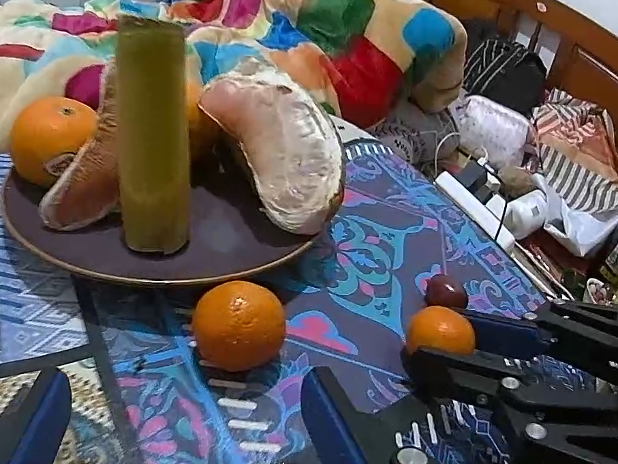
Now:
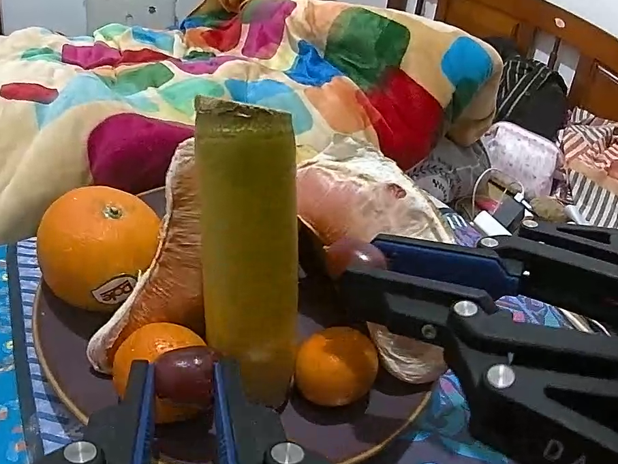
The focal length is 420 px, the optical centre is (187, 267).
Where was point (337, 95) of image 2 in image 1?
[302, 59]
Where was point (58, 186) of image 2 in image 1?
hidden
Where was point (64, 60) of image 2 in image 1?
[54, 27]
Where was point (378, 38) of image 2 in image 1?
[345, 9]
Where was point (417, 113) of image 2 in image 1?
[378, 76]
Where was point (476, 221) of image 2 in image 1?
[438, 181]
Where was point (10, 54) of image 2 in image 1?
[4, 22]
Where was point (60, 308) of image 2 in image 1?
[23, 186]
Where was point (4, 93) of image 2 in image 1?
out of view
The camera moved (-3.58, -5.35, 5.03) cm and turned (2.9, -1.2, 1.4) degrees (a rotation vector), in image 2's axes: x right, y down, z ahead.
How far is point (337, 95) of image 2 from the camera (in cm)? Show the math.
In image 1: (302, 59)
Lens distortion: too large to triangulate
Depth by eye ≈ 55.1 cm
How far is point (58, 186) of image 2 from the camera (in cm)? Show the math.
In image 1: hidden, so can't triangulate
Depth by eye ≈ 38.8 cm
